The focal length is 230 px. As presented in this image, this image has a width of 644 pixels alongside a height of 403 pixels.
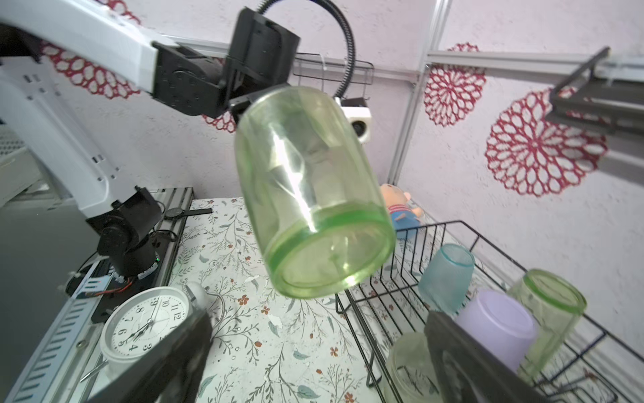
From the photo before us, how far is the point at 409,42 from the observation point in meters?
0.703

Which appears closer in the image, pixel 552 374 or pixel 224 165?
pixel 552 374

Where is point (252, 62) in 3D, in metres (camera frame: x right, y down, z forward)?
(-0.076, -0.141, 0.254)

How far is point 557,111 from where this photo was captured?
0.384 meters

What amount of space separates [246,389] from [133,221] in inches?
11.58

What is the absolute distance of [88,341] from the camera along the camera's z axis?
325 mm

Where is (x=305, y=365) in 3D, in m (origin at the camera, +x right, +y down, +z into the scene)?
(-0.021, 0.235, 0.334)

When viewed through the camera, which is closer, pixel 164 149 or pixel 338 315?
pixel 338 315

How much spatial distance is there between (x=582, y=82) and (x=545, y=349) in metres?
0.408

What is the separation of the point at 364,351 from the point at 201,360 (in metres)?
0.343

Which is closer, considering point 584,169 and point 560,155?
point 584,169

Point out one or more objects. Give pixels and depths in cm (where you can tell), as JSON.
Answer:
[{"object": "lilac tumbler", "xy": [495, 331], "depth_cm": 24.8}, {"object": "black wire dish rack", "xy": [485, 243]}, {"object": "green tumbler", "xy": [547, 314], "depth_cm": 27.7}, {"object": "light-blue cup", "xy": [446, 279], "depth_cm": 38.6}]

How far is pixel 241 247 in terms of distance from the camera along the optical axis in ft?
1.701

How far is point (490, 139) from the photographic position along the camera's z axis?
22.60 inches

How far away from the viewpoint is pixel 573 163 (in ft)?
1.424

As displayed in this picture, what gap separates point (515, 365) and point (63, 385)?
1.799 ft

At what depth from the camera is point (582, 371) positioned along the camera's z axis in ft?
1.228

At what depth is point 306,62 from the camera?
2.020 feet
